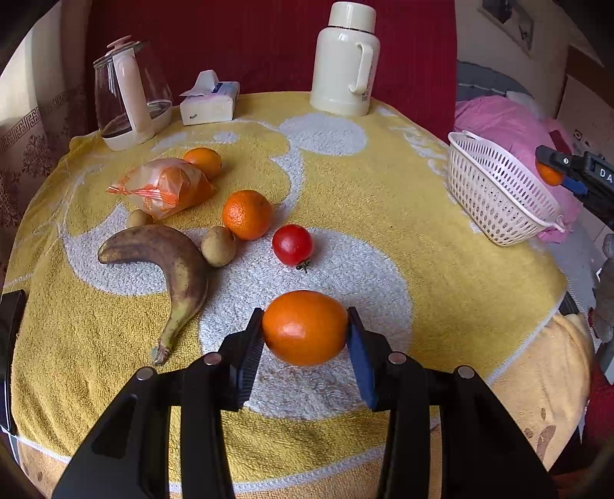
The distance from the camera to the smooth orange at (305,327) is 9.8 cm.
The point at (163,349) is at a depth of 12.0 cm.
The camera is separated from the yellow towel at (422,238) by 20.1 cm.
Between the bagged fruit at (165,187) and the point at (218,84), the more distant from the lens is the point at (218,84).
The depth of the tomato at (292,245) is 15.7 cm.
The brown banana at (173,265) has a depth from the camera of 13.9 cm.
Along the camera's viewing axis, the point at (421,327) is 14.6 cm out.
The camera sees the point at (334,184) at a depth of 24.0 cm.
